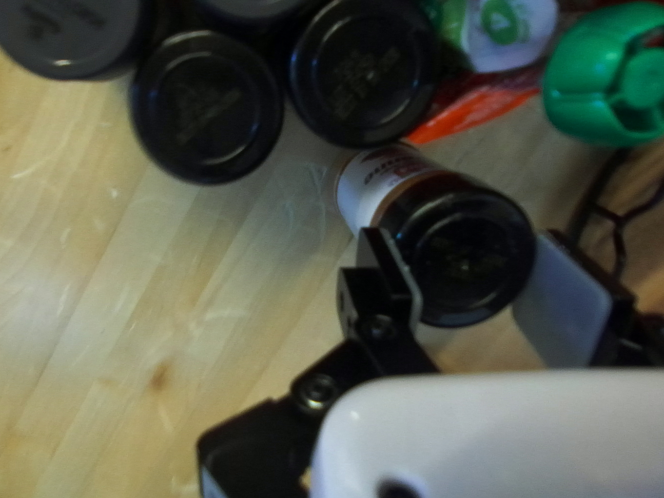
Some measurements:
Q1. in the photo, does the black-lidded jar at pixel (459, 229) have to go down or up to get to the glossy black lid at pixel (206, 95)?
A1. up

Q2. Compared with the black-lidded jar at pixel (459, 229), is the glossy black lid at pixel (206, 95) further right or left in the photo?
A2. left

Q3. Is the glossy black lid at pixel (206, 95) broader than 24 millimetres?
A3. yep

